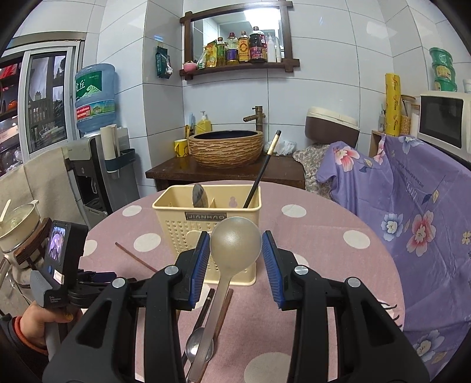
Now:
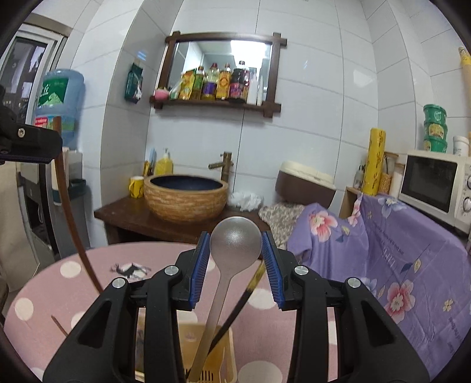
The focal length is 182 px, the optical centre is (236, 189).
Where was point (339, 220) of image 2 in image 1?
[363, 155]
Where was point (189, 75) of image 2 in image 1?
[211, 46]
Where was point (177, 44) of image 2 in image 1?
[192, 23]
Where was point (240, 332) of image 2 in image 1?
[275, 232]
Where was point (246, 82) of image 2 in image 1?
[264, 44]
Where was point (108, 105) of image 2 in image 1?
[145, 83]
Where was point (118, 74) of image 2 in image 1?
[147, 57]
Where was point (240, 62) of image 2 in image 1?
[254, 28]
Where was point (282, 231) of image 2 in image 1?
[313, 168]
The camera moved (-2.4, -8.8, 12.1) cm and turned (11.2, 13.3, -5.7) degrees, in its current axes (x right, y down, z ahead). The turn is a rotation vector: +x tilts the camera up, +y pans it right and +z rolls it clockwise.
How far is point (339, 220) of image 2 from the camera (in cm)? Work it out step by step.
Match in image 1: (363, 155)
Lens distortion: too large to triangulate
Depth by eye ≈ 61.8 cm
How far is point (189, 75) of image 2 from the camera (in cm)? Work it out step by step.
Match in image 1: (211, 46)
Lens distortion: too large to triangulate
Depth by eye ≈ 84.5 cm
